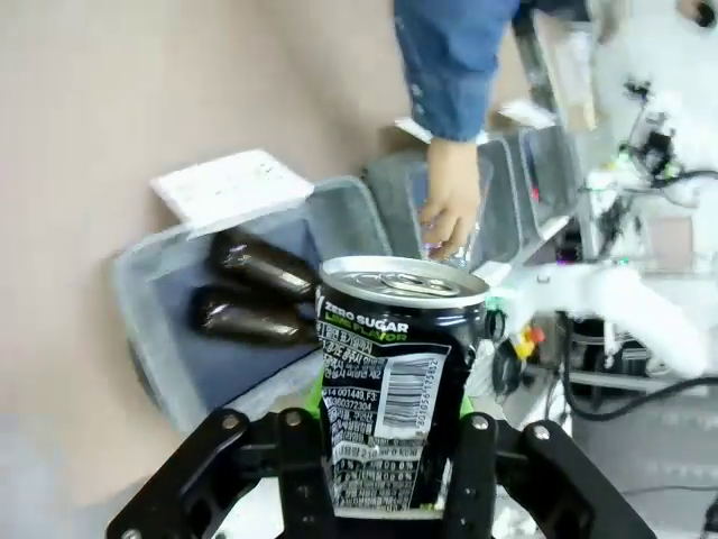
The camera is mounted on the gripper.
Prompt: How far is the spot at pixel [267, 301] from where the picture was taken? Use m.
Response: 0.421 metres

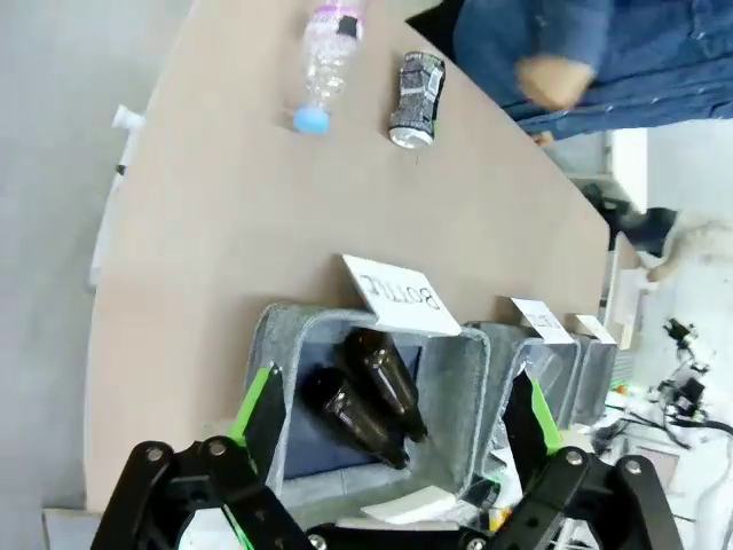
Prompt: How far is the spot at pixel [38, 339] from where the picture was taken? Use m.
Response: 0.876 metres

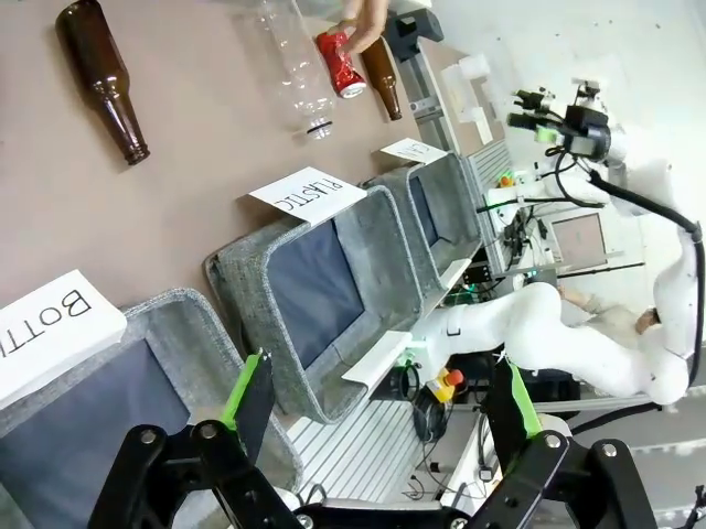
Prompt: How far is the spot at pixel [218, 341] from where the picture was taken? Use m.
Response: 0.332 metres

